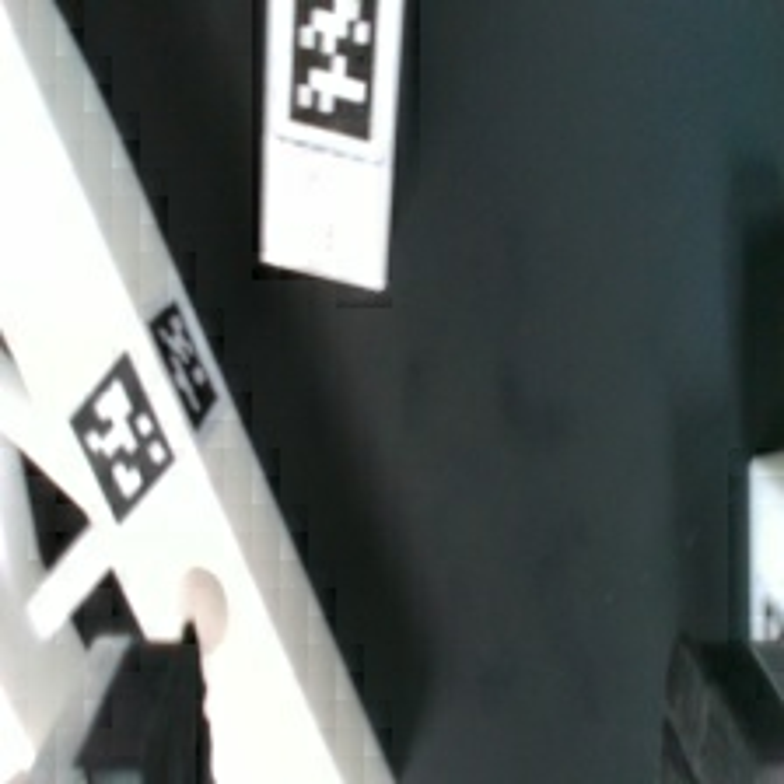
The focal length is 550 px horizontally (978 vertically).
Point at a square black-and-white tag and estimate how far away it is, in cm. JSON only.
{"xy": [117, 432], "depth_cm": 14.3}
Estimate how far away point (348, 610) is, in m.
0.19
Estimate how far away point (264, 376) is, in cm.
17.4
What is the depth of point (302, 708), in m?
0.16
